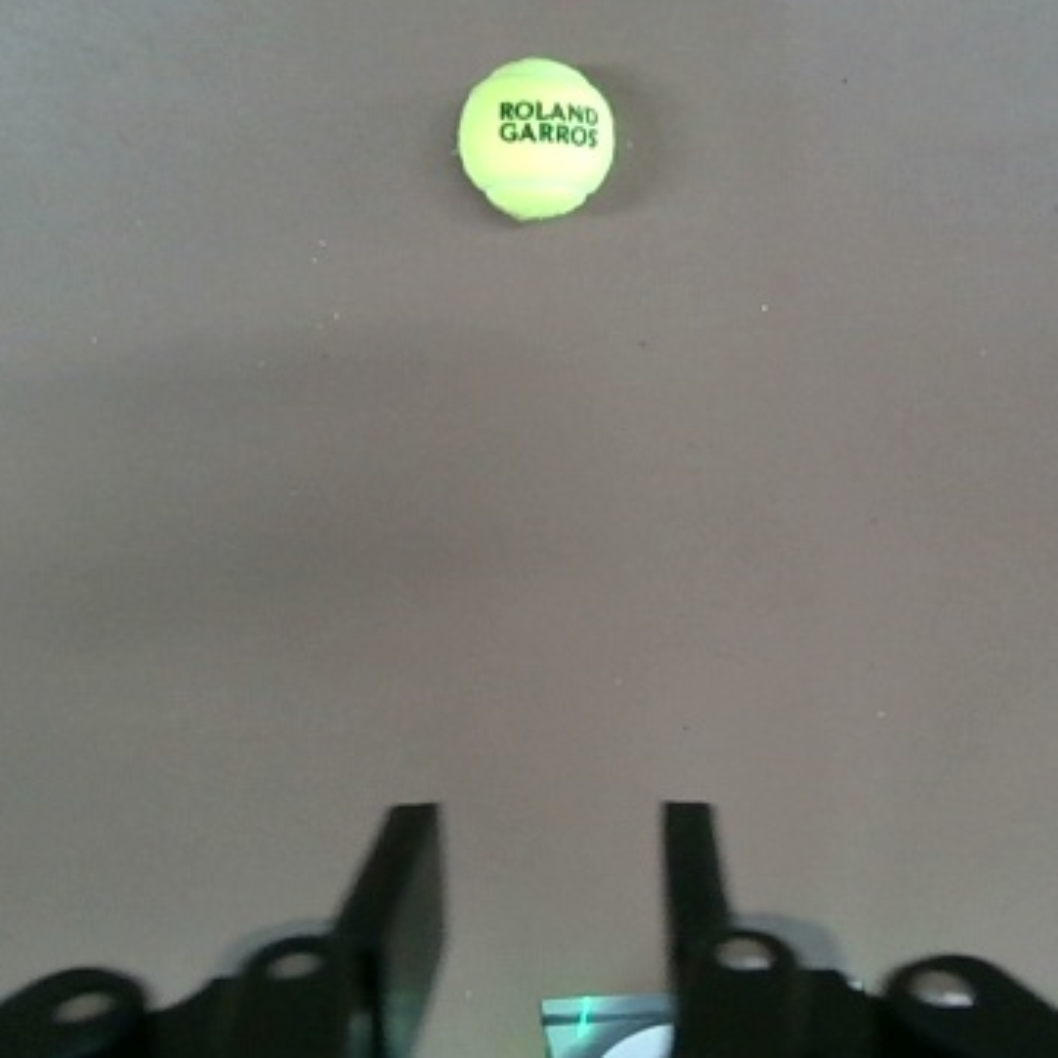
Input: Is the yellow-green tennis ball small enough across to fit a 200 millimeters opening?
1. No
2. Yes
Output: 2
Input: The yellow-green tennis ball is how far from the camera?
1. 476 millimeters
2. 673 millimeters
Output: 1
